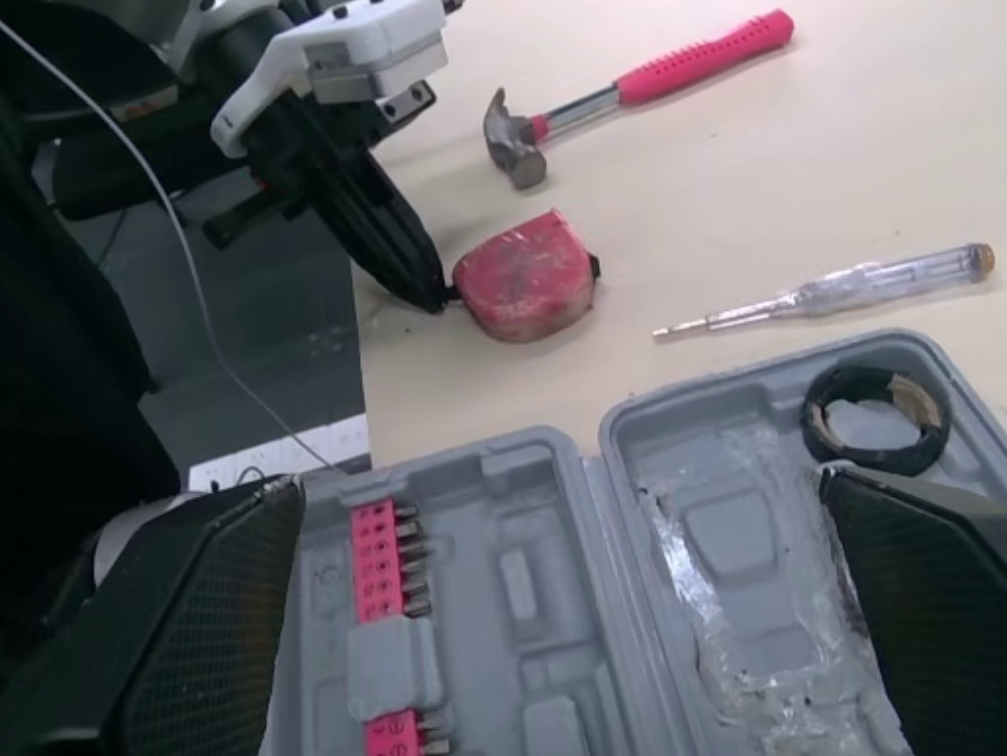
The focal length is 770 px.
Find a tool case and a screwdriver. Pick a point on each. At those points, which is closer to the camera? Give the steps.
Tool case: at (635, 659), depth ≈ 22.7 cm
Screwdriver: at (870, 283), depth ≈ 30.6 cm
Compare the depths: 22.7 < 30.6
Closer to the camera: tool case
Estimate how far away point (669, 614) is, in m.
0.24
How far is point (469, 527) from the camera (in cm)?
27.4
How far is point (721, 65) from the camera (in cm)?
41.6
